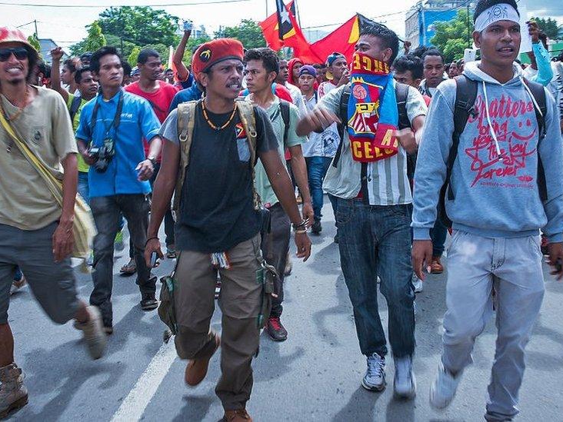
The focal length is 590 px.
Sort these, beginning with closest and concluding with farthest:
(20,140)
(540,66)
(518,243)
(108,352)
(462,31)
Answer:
(518,243), (20,140), (108,352), (540,66), (462,31)

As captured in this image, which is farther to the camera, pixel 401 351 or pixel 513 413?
pixel 401 351

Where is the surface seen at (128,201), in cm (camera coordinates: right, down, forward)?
(-126, -8, 483)

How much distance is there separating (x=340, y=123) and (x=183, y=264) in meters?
1.28

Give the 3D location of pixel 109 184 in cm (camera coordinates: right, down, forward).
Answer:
(-139, -21, 474)

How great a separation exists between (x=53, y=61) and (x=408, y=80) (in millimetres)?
3754

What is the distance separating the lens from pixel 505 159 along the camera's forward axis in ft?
9.23

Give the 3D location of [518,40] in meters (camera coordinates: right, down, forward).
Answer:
(1.10, -0.80, 2.83)

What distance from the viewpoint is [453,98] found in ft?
9.40

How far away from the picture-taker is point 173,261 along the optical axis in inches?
263

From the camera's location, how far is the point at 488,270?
113 inches

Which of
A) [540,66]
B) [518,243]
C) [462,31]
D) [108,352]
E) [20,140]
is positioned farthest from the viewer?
[462,31]

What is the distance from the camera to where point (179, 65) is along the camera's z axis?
710 centimetres

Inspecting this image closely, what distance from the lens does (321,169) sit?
7935 millimetres

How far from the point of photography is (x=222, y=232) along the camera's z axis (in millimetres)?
3148

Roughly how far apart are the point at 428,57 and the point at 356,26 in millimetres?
4257

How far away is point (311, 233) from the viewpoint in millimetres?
7956

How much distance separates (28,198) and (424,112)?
237 centimetres

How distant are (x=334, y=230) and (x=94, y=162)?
13.6 feet

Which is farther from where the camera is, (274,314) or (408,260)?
(274,314)

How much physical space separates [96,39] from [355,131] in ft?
151

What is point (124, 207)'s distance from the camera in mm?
4858

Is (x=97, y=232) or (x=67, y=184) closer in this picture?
(x=67, y=184)
